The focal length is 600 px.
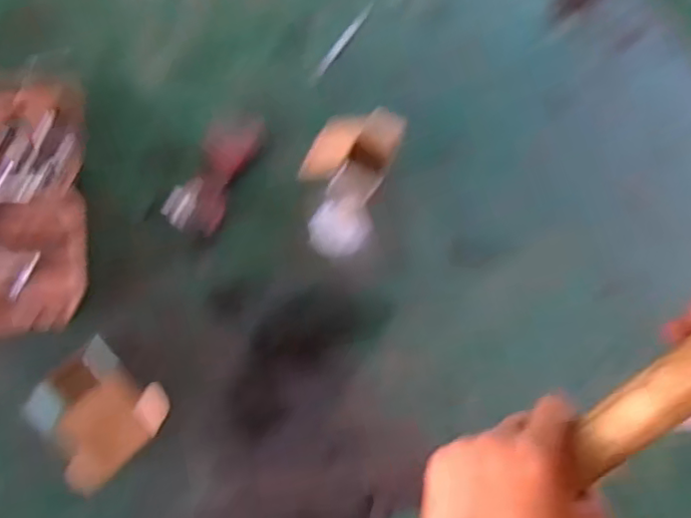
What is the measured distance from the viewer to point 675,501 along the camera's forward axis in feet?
4.537

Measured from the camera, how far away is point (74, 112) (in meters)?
1.331

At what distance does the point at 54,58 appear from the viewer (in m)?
1.360

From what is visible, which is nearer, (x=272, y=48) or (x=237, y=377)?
(x=237, y=377)

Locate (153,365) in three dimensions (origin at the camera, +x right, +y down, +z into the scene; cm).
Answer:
(-40.0, 22.3, 120.4)

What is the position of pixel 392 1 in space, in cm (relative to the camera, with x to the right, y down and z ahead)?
(10.7, -63.3, 152.7)

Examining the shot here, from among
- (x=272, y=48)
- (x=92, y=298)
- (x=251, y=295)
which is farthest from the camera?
(x=272, y=48)

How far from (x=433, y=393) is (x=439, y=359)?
0.255 feet

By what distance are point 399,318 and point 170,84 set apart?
0.759m

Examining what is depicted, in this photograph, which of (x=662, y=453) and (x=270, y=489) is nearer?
(x=270, y=489)

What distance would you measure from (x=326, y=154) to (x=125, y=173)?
0.455 m

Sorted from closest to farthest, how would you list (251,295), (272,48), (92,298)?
(92,298), (251,295), (272,48)

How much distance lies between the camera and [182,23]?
56.60 inches

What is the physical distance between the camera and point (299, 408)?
129.2 centimetres

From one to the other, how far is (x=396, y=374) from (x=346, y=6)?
3.002 feet

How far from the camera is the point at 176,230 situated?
128.1cm

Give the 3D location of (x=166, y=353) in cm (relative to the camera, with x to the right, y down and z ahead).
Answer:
(-37.7, 19.9, 121.9)

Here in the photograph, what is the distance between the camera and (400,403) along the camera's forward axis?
1.364m

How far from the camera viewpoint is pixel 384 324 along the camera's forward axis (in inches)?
55.11

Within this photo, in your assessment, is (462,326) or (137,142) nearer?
(137,142)

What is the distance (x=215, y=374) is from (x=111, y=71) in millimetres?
743

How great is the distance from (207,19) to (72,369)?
905 millimetres

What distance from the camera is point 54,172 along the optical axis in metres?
1.254
